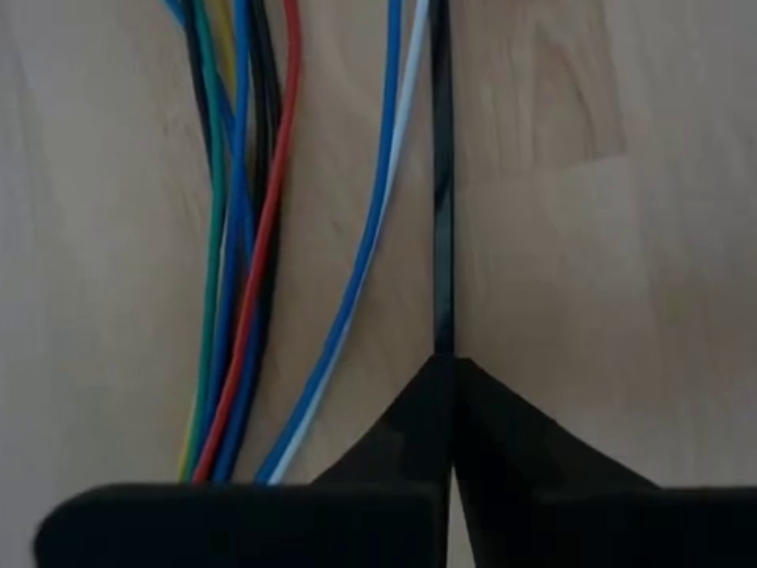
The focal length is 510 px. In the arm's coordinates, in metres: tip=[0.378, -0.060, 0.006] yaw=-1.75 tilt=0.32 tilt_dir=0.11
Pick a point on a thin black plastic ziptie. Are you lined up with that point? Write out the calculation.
Thin black plastic ziptie: at (442, 68)
Spot straight below the gripper: (456, 374)
Offset right in the picture ≈ -0.003 m
Offset up in the picture ≈ 0.065 m
Picture right, in the arm's axes = (cos(yaw), sin(yaw)) = (cos(-1.75), sin(-1.75)) = (-0.178, -0.984)
Picture up, in the arm's axes = (-sin(yaw), cos(yaw)) = (0.984, -0.178)
Move = offset right × picture right + offset up × picture up = -0.003 × (-0.178, -0.984) + 0.065 × (0.984, -0.178) = (0.064, -0.009) m
Goal = tip + move = (0.378, -0.060) + (0.064, -0.009) = (0.442, -0.069) m
Distance to move = √(0.064² + (-0.009)²) = 0.065 m
Lined up (within 0.02 m)? 0.065 ≥ 0.02, so no
